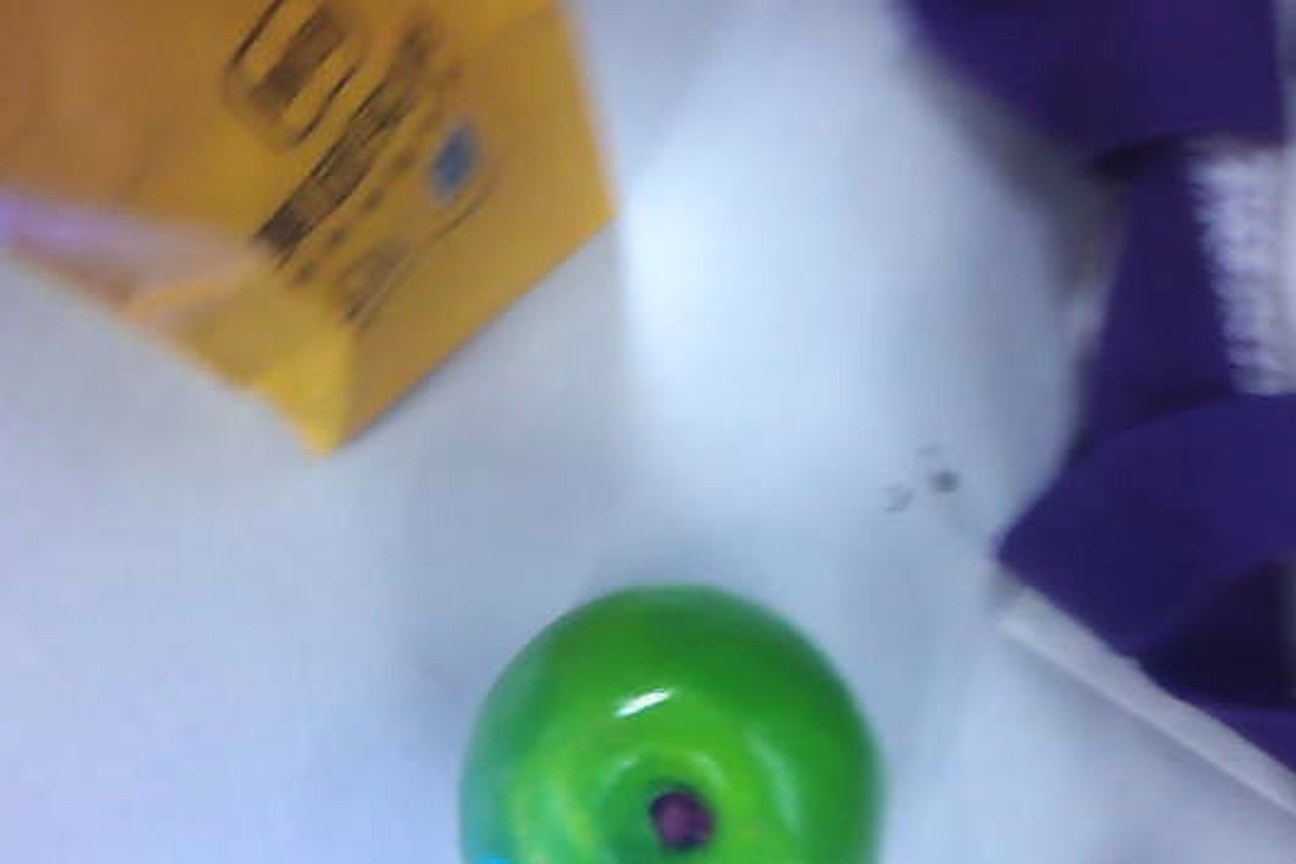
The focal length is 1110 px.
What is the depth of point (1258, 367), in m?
0.217
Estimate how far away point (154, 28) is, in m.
0.118
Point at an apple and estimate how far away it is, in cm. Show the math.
Position in the image: (674, 811)
Edge pixels: (462, 810), (877, 810)
Apparent span = 877 - 462 = 415 px
Actual span: about 7.4 cm
Distance from the camera = focal length * actual span / apparent span = 1110 * 7.4 / 415 = 19.8 cm
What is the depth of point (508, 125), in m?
0.189
